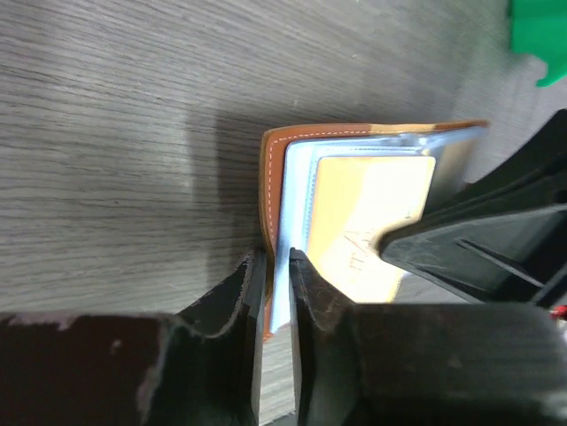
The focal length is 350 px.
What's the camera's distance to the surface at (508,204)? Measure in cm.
15.6
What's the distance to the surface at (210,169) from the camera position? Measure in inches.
5.8
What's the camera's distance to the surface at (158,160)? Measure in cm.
13.3
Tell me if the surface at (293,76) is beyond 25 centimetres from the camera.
No.
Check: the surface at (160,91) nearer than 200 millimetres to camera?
Yes.
